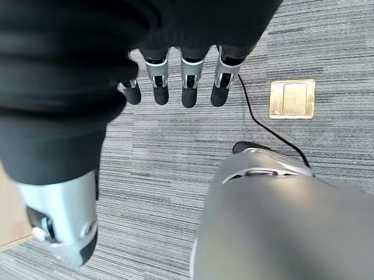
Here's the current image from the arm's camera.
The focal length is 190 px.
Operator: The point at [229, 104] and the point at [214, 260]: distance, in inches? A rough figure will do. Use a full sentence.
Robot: Taking depth into account, the point at [229, 104] and the point at [214, 260] are 21 inches apart.
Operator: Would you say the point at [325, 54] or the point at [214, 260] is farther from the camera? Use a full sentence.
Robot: From the camera's viewpoint, the farther of the point at [325, 54] and the point at [214, 260] is the point at [325, 54].
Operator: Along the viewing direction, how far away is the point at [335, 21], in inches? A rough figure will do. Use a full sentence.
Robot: From the lens, the point at [335, 21] is about 21 inches away.
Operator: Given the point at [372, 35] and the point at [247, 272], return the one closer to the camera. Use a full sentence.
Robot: Of the point at [372, 35] and the point at [247, 272], the one in front from the camera's view is the point at [247, 272].
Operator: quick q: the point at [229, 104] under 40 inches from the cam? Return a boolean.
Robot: True
